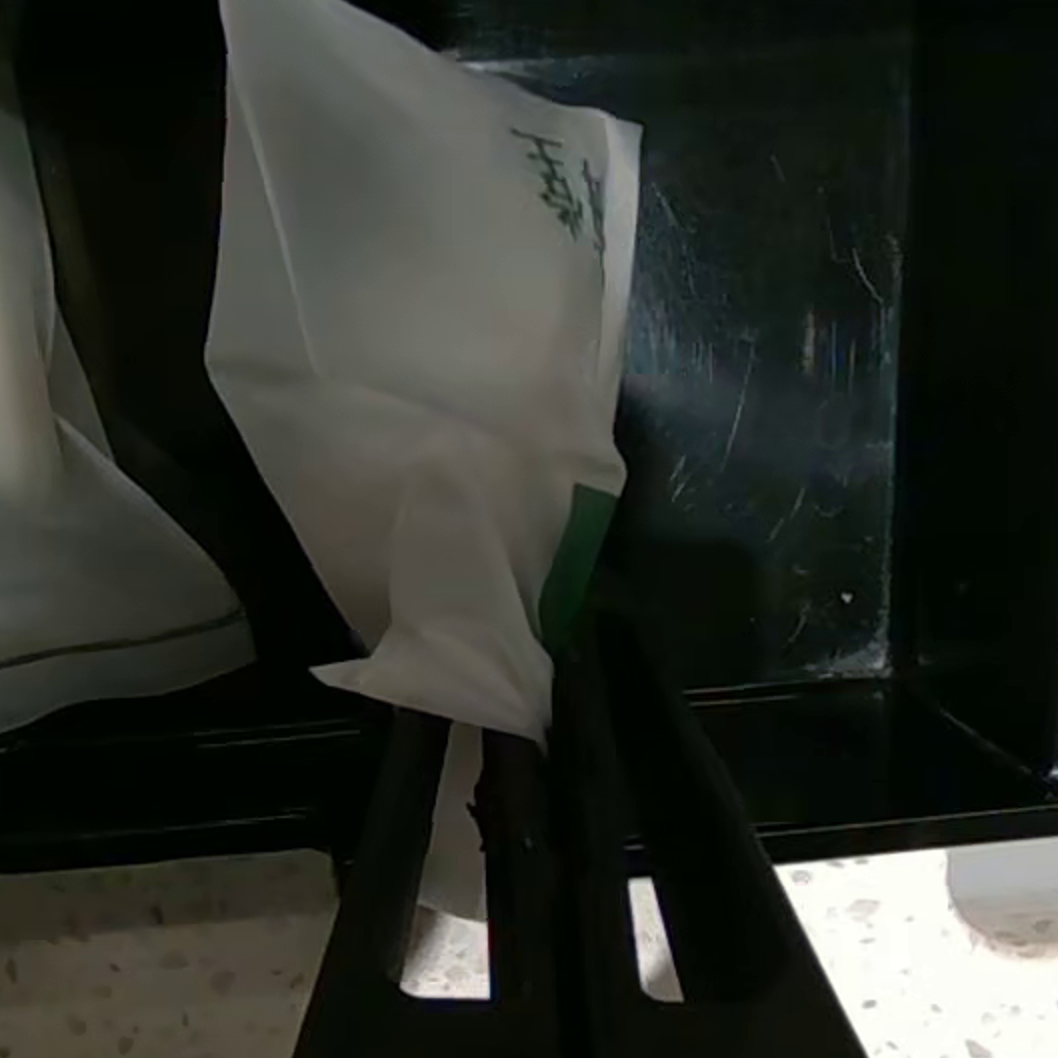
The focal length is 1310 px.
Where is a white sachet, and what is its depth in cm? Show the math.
Position in the image: (425, 367)
Edges: (235, 425), (612, 434)
Span in pixels = sqrt((612 - 235)^2 + (434 - 425)^2) = 377 px
True span ≈ 3.2 cm
Distance = focal length * true span / span in pixels = 1310 * 3.2 / 377 = 11.1 cm
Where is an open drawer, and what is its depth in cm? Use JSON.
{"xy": [865, 327], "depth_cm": 16.2}
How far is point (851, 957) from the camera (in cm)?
20.6
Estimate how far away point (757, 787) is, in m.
0.147
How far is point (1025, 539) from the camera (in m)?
0.144
